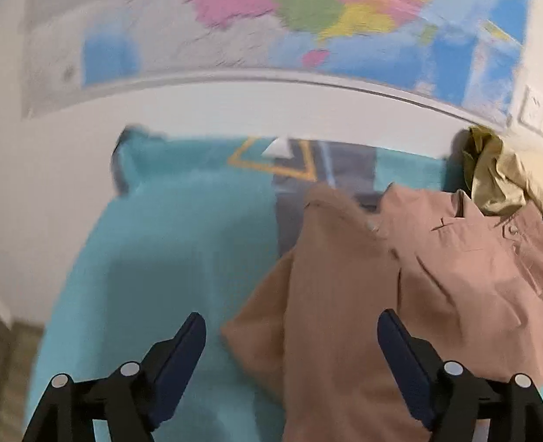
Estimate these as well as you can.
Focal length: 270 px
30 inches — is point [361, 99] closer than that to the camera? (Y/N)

Y

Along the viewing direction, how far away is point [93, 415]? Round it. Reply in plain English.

That's 2 inches.

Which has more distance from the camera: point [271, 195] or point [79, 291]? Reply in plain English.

Point [271, 195] is deeper.

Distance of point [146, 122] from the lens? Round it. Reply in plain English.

Maybe 14 inches.

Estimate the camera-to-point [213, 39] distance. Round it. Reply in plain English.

I'd estimate 12 inches.

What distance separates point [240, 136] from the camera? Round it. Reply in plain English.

Estimated at 15 inches.

